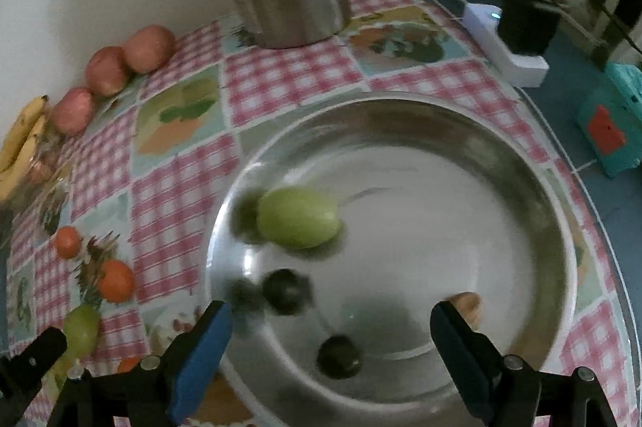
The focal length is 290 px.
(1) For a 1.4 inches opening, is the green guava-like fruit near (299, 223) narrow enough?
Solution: No
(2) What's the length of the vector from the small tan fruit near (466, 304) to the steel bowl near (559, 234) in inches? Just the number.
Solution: 3.0
